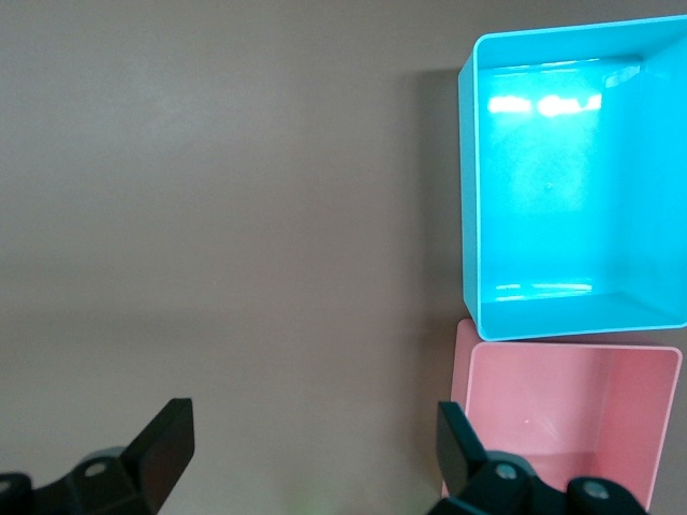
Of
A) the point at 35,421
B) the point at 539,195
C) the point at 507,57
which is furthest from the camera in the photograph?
the point at 35,421

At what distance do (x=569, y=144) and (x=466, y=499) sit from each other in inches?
19.42

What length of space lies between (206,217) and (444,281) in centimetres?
29.4

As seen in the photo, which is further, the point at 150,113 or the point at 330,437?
the point at 330,437

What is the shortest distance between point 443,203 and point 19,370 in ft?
1.912

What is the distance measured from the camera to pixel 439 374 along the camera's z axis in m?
0.537

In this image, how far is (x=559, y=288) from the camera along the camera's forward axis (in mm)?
516

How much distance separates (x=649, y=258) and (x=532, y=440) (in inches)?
11.16

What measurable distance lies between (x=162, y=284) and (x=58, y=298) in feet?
0.447

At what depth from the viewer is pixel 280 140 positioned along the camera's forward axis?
46.1 centimetres

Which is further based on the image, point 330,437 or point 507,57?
point 330,437

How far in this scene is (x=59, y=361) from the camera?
0.534 metres

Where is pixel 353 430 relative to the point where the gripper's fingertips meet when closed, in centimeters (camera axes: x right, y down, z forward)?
(2.1, 17.0, 39.0)

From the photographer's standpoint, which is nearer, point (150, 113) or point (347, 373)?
point (150, 113)

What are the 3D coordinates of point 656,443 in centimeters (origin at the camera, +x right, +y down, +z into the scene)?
(36.1, 21.5, 47.9)

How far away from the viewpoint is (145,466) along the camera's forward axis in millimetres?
115

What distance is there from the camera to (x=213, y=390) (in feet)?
1.769

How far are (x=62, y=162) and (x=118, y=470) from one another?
482mm

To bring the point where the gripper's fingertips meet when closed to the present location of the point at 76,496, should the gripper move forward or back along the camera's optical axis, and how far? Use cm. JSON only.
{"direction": "back", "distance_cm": 6.8}

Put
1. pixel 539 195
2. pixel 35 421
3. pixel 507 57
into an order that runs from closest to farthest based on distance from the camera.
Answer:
pixel 507 57
pixel 539 195
pixel 35 421

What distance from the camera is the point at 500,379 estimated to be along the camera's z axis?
54.3 centimetres

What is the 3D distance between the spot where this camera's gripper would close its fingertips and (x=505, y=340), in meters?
0.323

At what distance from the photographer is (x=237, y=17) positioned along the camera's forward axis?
0.438 meters

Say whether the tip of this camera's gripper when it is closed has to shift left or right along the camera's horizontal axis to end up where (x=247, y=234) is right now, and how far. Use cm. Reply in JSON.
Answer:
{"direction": "left", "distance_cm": 10.5}

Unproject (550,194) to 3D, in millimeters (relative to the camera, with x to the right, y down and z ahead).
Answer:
(243, -77, 493)

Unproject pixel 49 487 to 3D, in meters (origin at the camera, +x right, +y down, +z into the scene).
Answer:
(-0.077, 0.059, 0.107)

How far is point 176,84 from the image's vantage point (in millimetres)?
452
